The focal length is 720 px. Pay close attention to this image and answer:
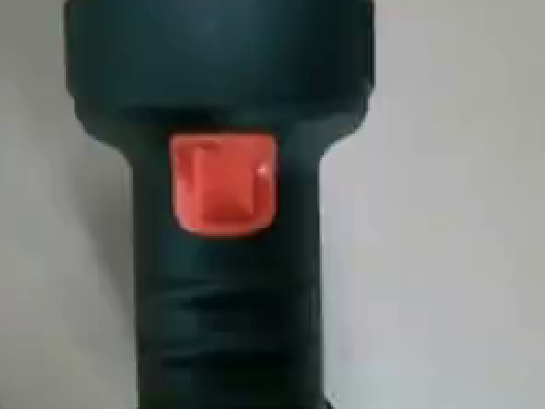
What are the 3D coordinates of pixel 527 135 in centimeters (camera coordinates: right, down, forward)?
(12.9, -3.5, 35.9)

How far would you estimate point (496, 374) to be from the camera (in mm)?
483

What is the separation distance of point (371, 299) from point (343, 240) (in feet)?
0.172

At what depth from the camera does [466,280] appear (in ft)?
1.367

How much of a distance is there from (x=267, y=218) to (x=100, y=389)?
0.333 meters

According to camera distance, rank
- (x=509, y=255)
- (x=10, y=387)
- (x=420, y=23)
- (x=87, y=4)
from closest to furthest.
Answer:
(x=87, y=4) < (x=420, y=23) < (x=10, y=387) < (x=509, y=255)

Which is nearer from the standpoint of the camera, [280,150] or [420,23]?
[280,150]

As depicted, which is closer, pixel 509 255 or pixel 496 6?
pixel 496 6

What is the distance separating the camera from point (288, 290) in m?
0.107

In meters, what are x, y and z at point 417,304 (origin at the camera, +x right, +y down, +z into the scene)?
(0.085, 0.059, 0.419)

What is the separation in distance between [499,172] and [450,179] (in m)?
0.028

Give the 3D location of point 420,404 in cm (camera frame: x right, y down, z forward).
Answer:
(10.0, 13.5, 48.3)

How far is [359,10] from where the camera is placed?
4.07 inches

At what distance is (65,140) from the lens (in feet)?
0.992

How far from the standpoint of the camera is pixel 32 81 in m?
0.284

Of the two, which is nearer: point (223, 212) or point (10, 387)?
point (223, 212)

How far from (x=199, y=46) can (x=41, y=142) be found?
22.5cm

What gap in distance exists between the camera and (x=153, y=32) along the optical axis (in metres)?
0.094

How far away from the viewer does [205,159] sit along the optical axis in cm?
9.6

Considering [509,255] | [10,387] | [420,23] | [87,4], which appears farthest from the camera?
[509,255]

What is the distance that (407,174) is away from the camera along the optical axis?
357 millimetres

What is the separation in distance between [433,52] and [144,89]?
245 mm

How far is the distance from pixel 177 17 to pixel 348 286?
12.45 inches
